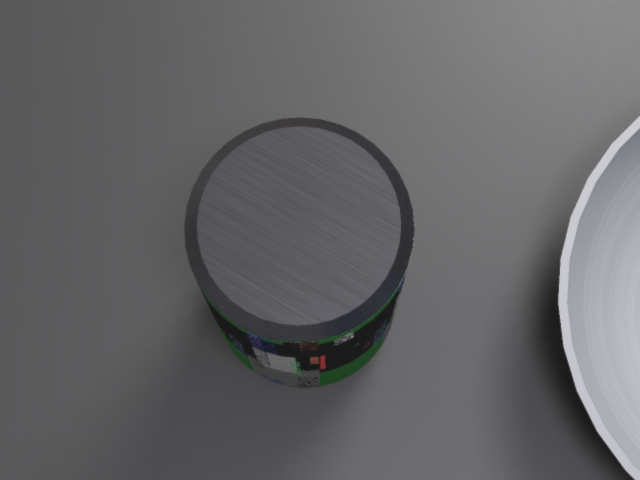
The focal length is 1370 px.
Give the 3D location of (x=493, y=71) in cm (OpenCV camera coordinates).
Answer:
(6.7, -6.5, 52.6)

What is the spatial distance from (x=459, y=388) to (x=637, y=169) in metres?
0.102

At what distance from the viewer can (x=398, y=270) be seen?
0.387m

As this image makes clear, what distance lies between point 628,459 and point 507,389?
61mm

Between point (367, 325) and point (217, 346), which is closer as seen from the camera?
point (367, 325)

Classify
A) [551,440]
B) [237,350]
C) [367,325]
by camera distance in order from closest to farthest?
[367,325] < [237,350] < [551,440]

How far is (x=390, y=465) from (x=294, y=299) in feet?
0.433

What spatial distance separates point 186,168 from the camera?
51.8 centimetres

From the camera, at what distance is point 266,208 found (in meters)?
0.389

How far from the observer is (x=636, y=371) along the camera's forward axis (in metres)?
0.489

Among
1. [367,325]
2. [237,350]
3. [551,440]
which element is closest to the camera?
[367,325]

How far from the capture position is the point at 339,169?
39.1 cm

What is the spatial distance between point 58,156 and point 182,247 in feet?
0.196

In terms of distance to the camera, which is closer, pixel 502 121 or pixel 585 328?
pixel 585 328

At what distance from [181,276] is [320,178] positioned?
0.133 meters

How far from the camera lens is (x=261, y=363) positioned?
45.3 centimetres

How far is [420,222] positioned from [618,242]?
7.3 centimetres

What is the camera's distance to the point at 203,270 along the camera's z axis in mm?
386

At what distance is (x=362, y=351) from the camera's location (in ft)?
1.475

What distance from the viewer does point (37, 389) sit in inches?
19.68

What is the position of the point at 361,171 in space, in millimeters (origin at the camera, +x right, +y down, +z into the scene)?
(12, -20, 391)

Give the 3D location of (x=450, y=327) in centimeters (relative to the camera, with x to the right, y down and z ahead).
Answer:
(4.8, 3.2, 50.4)
